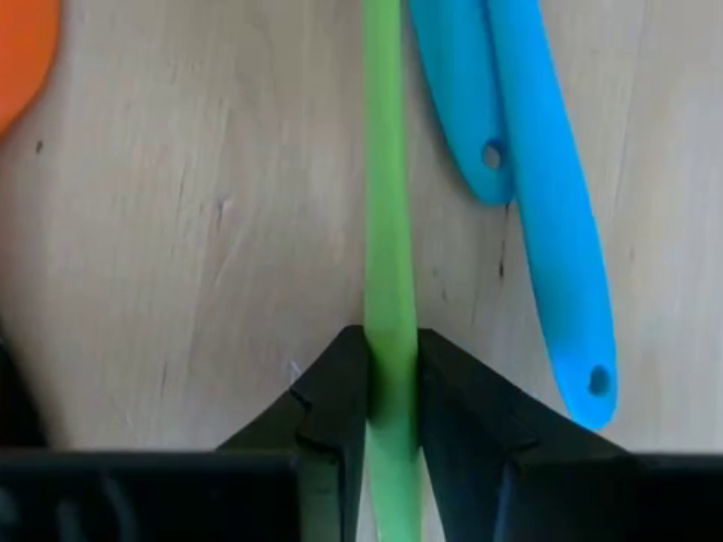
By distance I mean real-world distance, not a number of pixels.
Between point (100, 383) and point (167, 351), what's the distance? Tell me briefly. Looks like 12 millimeters.
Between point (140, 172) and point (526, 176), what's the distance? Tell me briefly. Looks like 62 millimeters.
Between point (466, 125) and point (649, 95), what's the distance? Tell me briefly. Looks like 33 millimeters.
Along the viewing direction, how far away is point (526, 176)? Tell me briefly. Point (526, 176) sits about 78 millimeters away.
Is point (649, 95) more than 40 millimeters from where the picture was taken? Yes.
